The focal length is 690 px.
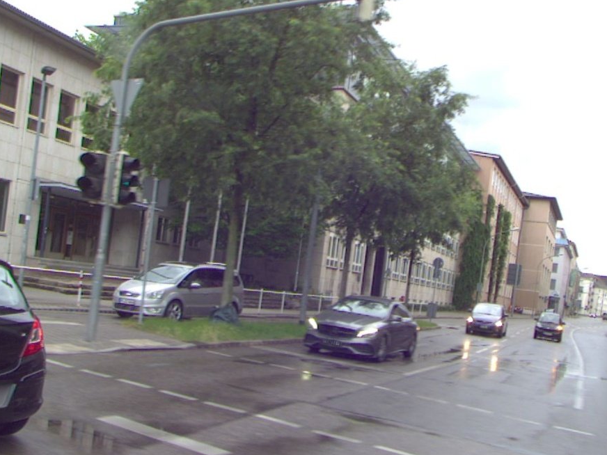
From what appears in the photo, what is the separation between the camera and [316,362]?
13.6 meters

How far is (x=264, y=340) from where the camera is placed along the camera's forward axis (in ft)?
52.0

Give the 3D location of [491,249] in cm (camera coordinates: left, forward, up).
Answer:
(-2158, 7888, -251)

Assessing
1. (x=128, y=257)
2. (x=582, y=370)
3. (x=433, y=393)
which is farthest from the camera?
(x=128, y=257)

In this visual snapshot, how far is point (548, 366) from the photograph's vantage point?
70.9 ft

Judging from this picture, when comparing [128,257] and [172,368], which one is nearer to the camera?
[172,368]

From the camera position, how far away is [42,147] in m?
29.3

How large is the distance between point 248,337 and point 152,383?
6928mm

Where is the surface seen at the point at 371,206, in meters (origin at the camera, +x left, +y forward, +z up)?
(-2.14, 21.81, 0.62)

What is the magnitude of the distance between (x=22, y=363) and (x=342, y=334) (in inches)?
421

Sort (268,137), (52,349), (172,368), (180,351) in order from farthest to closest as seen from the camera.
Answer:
(268,137), (180,351), (172,368), (52,349)

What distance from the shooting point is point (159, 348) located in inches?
473

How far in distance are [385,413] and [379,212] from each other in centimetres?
1382

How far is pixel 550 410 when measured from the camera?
37.4 ft

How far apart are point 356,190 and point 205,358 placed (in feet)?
32.5

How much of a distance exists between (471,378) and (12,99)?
2695 centimetres

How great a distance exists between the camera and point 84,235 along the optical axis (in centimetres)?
3575

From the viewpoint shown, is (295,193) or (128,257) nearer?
(295,193)

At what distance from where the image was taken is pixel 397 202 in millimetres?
21699

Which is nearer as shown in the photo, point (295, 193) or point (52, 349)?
point (52, 349)

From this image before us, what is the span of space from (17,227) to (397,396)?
22373mm

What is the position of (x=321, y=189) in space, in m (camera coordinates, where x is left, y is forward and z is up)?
(-0.47, 17.83, 0.93)

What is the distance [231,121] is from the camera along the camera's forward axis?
15610mm
